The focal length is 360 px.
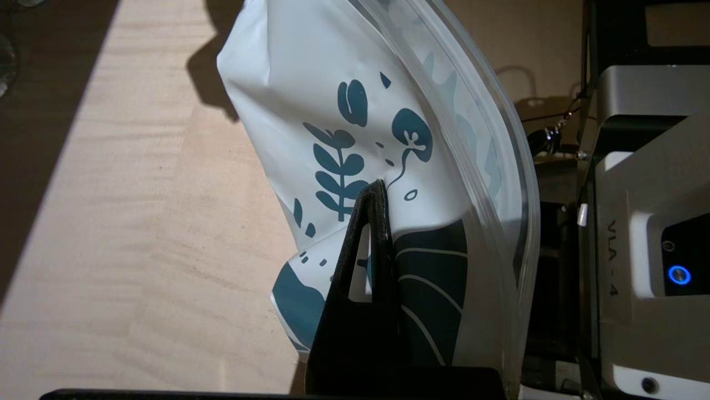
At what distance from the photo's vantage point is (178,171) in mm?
211

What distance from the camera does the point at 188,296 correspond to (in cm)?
18.9

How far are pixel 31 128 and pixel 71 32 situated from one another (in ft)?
0.24

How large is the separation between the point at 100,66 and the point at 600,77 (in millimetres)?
418

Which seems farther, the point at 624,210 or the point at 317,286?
the point at 624,210

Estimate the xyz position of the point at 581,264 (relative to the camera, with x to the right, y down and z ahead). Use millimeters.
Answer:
(219, 58, 349)

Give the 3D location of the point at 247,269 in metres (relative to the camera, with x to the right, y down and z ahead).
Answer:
(-0.057, 0.034, 0.190)

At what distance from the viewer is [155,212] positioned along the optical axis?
20.6 centimetres

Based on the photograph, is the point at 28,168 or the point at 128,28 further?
the point at 128,28

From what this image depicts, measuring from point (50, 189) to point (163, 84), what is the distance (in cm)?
9.3

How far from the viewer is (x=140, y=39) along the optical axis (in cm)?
24.3

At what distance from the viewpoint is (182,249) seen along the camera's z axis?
0.648 ft

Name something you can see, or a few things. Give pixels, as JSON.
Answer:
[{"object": "printed bag", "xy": [355, 117]}]

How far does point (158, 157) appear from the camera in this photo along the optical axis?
216 mm

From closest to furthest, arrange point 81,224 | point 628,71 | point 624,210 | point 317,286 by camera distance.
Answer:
point 317,286
point 81,224
point 624,210
point 628,71

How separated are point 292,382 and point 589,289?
280 mm

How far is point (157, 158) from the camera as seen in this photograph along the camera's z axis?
0.708 ft

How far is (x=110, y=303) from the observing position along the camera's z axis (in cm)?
19.3
